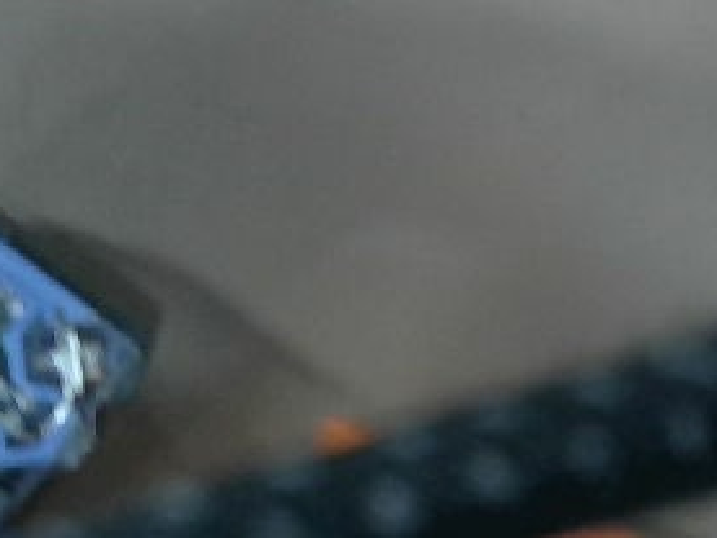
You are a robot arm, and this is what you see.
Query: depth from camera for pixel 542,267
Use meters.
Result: Roughly 0.180 meters
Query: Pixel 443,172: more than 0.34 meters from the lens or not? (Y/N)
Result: N
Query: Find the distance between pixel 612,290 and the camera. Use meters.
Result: Roughly 0.181 meters
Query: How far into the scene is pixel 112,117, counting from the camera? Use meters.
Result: Roughly 0.174 meters
